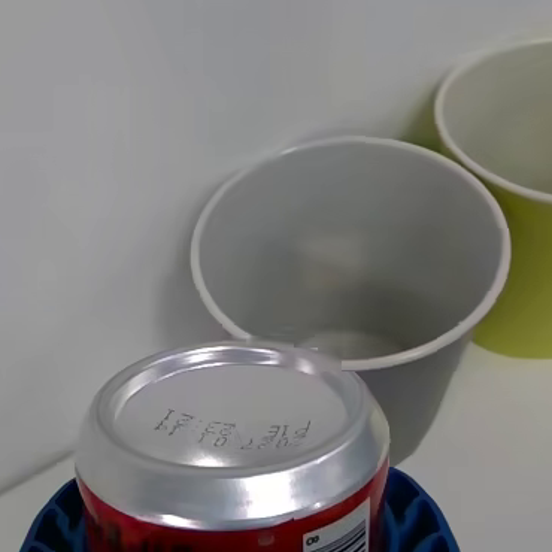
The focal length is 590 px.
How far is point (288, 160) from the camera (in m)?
0.46
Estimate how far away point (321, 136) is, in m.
0.47
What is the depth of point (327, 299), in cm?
57.6
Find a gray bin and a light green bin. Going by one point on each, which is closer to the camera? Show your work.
Gray bin: at (352, 263), depth ~ 54.1 cm
Light green bin: at (545, 203), depth ~ 38.6 cm
Depths: 38.6 < 54.1
Closer to the camera: light green bin
